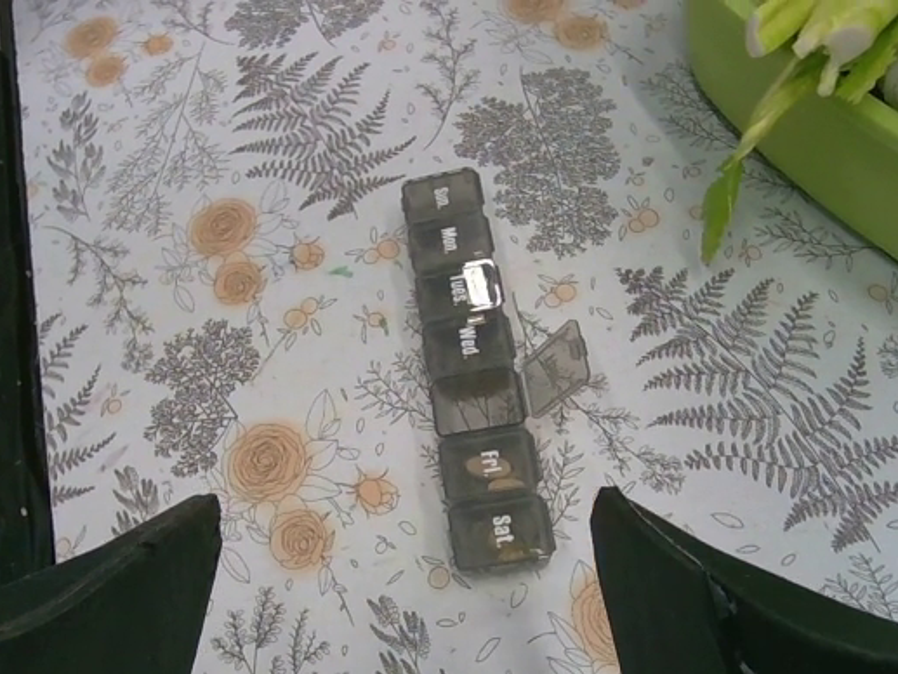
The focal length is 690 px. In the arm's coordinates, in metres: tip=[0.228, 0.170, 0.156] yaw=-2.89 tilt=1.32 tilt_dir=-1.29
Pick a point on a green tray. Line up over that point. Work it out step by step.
Green tray: pixel (876, 169)
Spot straight below the gripper: (457, 621)
Offset right in the image ~ 0.176 m
Offset up in the image ~ 0.160 m
Image right, in the arm's axes = (cos(yaw), sin(yaw)) = (cos(-2.89), sin(-2.89)) = (-0.969, -0.249)
Image up, in the arm's axes = (-sin(yaw), cos(yaw)) = (0.249, -0.969)
Move = offset right * image right + offset up * image up = 0.176 * (-0.969, -0.249) + 0.160 * (0.249, -0.969) = (-0.131, -0.199) m
Goal = tip + move = (0.228, 0.170) + (-0.131, -0.199) = (0.097, -0.029) m
Distance to move = sqrt((-0.131)**2 + (-0.199)**2) = 0.238 m
Lined up before the move (within 0.02 m)? 0.238 >= 0.02, so no
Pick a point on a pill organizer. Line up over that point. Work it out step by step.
Pill organizer: pixel (483, 398)
Spot straight below the gripper: (457, 621)
Offset right in the image ~ 0.016 m
Offset up in the image ~ 0.087 m
Image right, in the arm's axes = (cos(yaw), sin(yaw)) = (cos(-2.89), sin(-2.89)) = (-0.969, -0.249)
Image up, in the arm's axes = (-sin(yaw), cos(yaw)) = (0.249, -0.969)
Move = offset right * image right + offset up * image up = 0.016 * (-0.969, -0.249) + 0.087 * (0.249, -0.969) = (0.006, -0.088) m
Goal = tip + move = (0.228, 0.170) + (0.006, -0.088) = (0.234, 0.082) m
Distance to move = sqrt(0.006**2 + (-0.088)**2) = 0.088 m
Lined up before the move (within 0.02 m)? 0.088 >= 0.02, so no
